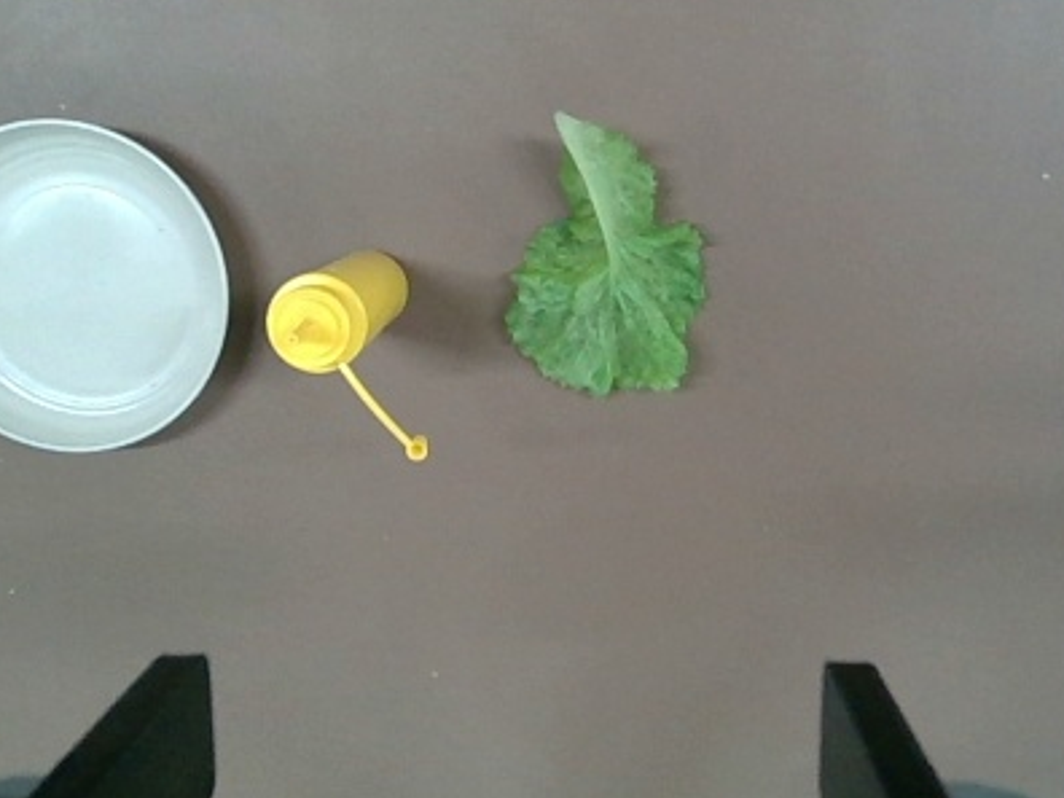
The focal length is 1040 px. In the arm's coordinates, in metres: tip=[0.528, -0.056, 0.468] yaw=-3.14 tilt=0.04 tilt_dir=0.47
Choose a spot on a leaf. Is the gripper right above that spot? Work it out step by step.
Leaf: pixel (608, 278)
Going straight down, the gripper lands at: (593, 308)
Error right in the image ≈ 0.009 m
Error up in the image ≈ 0.018 m
Image right, in the arm's axes = (cos(yaw), sin(yaw)) = (cos(-3.14), sin(-3.14)) = (-1.000, -0.002)
Image up, in the arm's axes = (-sin(yaw), cos(yaw)) = (0.002, -1.000)
Move = error right * image right + error up * image up = 0.009 * (-1.000, -0.002) + 0.018 * (0.002, -1.000) = (-0.009, -0.018) m
New position = tip + move = (0.528, -0.056) + (-0.009, -0.018) = (0.519, -0.074) m
Length of the move = sqrt((-0.009)^2 + (-0.018)^2) = 0.02012 m
Lined up (within 0.02 m)? 0.02012 >= 0.02, so no
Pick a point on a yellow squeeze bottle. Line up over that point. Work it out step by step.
Yellow squeeze bottle: pixel (329, 310)
Going straight down, the gripper lands at: (593, 308)
Error right in the image ≈ -0.119 m
Error up in the image ≈ 0.017 m
Image right, in the arm's axes = (cos(yaw), sin(yaw)) = (cos(-3.14), sin(-3.14)) = (-1.000, -0.002)
Image up, in the arm's axes = (-sin(yaw), cos(yaw)) = (0.002, -1.000)
Move = error right * image right + error up * image up = -0.119 * (-1.000, -0.002) + 0.017 * (0.002, -1.000) = (0.119, -0.017) m
New position = tip + move = (0.528, -0.056) + (0.119, -0.017) = (0.647, -0.073) m
Length of the move = sqrt(0.119^2 + (-0.017)^2) = 0.120 m
Lined up before moving (within 0.02 m)? 0.120 >= 0.02, so no
